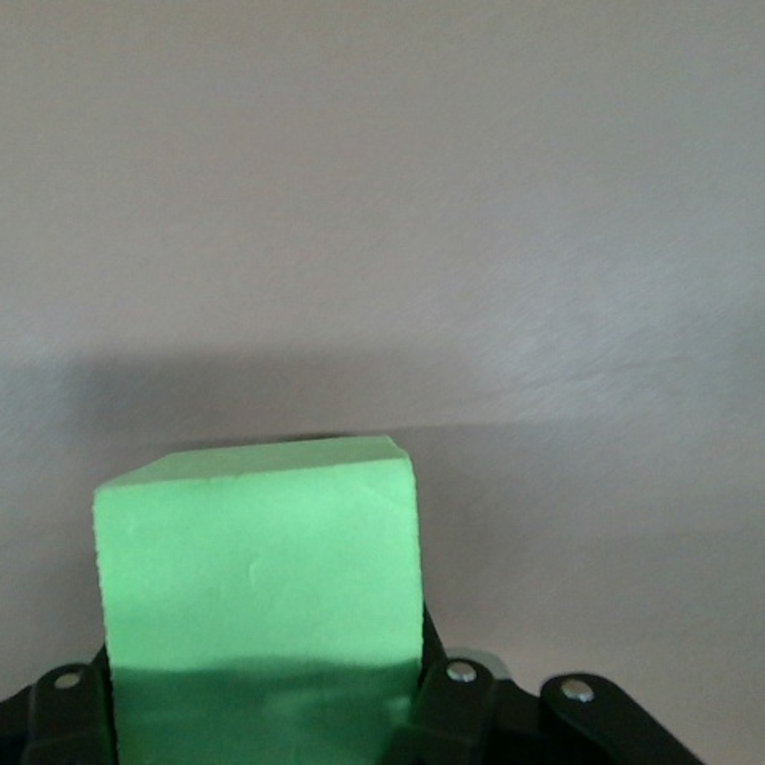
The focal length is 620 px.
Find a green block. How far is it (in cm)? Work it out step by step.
Pixel: (260, 566)
Edges: (106, 619), (420, 596)
Apparent span = √((420 − 106)² + (619 − 596)²) = 315 px
Physical span ≈ 5.7 cm
Distance = focal length × physical span ÷ apparent span = 620 × 5.7 ÷ 315 = 11.2 cm
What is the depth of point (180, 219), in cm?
21.0
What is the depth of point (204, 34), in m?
0.207
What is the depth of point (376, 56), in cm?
20.3
